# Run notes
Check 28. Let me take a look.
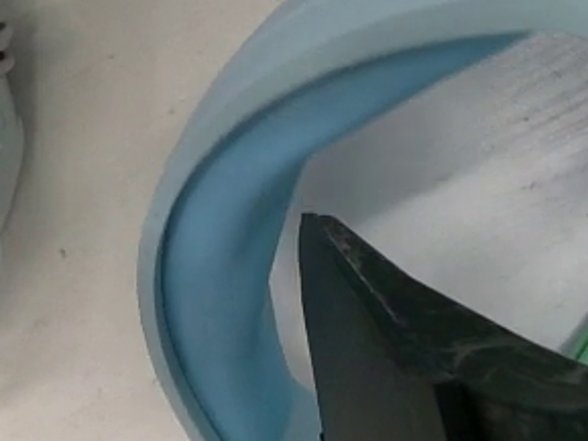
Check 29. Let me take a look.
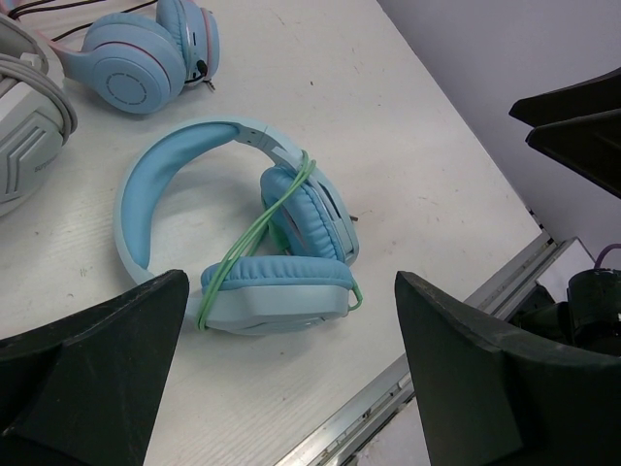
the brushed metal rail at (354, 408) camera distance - 350mm.
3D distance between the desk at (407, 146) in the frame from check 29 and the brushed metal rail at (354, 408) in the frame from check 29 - 381mm.
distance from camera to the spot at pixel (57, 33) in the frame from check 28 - 239mm.
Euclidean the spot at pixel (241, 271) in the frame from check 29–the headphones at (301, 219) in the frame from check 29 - 75mm.
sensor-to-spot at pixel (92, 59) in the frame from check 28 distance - 240mm.
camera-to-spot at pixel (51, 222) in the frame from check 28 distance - 266mm.
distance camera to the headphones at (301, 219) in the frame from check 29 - 314mm.
